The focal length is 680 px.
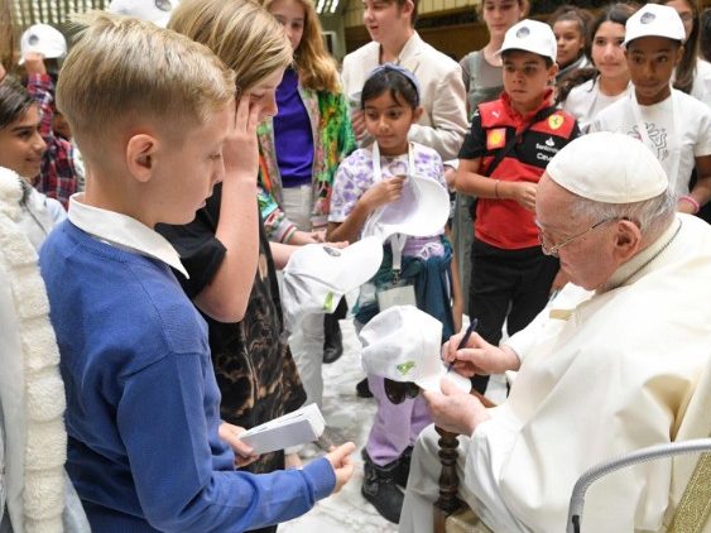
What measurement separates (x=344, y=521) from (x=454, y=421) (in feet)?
3.20

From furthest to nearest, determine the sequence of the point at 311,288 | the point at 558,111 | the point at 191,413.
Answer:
the point at 558,111 → the point at 311,288 → the point at 191,413

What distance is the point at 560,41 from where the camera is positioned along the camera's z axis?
12.0ft

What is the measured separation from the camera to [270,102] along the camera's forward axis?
139 centimetres

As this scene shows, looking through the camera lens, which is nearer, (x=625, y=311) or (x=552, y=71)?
(x=625, y=311)

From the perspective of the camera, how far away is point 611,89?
10.5ft

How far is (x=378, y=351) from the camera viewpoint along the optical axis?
174cm

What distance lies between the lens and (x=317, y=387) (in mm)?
2686

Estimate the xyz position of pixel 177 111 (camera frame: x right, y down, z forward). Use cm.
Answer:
(-25, -22, 95)

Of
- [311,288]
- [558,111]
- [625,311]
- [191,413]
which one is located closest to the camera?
[191,413]

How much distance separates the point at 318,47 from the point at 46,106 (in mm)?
1441

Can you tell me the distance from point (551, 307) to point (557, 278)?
32.8 inches

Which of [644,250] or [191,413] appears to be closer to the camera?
[191,413]

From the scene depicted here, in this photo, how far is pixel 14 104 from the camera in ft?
7.73

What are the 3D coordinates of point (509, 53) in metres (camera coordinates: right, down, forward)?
(0.62, -0.86, 2.71)

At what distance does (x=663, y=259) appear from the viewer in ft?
4.69

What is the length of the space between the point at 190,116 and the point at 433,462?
3.63 feet

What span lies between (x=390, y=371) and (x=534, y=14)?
481 cm

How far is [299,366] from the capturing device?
263 cm

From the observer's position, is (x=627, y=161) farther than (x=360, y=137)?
No

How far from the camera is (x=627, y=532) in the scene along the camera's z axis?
1.22 m

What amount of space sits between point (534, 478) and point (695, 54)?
2573mm

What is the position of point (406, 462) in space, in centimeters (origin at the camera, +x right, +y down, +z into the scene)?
(18, 72, 247)
